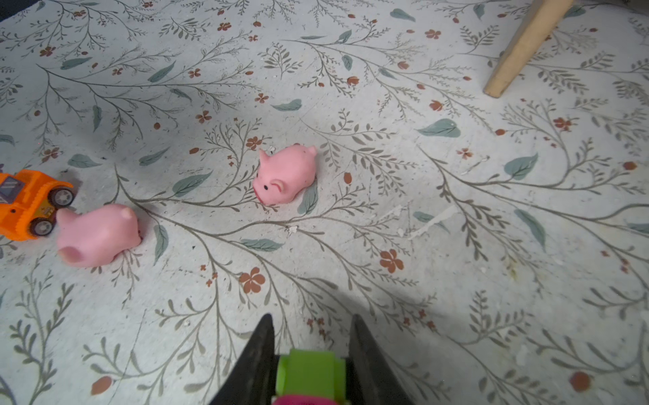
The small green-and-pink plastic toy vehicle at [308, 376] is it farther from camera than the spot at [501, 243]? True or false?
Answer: False.
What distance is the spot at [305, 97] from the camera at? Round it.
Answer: 21 centimeters.
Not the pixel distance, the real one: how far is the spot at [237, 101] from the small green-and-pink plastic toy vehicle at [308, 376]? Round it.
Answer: 21 centimeters.
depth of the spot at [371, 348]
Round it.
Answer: 8 centimeters.
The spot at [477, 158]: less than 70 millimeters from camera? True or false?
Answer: False.
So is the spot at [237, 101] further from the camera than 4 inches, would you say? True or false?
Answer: True.
